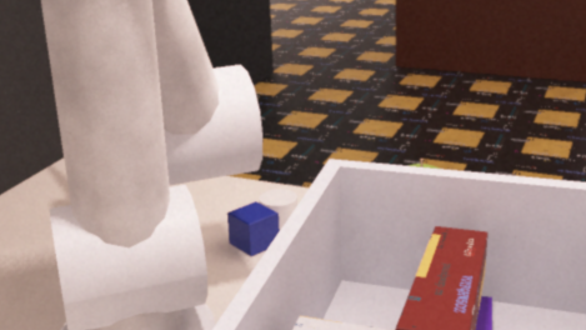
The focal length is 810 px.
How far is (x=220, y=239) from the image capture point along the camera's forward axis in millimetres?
854

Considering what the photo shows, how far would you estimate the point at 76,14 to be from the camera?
20.03 inches

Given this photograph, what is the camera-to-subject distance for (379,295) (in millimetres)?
741

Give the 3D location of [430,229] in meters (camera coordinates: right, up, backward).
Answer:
(0.121, -0.056, -0.716)

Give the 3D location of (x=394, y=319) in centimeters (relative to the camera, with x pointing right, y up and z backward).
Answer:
(8.7, -13.3, -70.6)

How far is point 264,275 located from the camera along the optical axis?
55.6 cm

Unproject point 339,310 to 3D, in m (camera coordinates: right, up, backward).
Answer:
(0.041, -0.128, -0.721)

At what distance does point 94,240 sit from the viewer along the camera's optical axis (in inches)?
22.84

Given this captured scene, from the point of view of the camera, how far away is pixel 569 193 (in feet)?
2.179

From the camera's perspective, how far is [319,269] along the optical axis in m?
0.682

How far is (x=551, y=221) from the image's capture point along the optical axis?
0.679 meters

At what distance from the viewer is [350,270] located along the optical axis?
759 millimetres
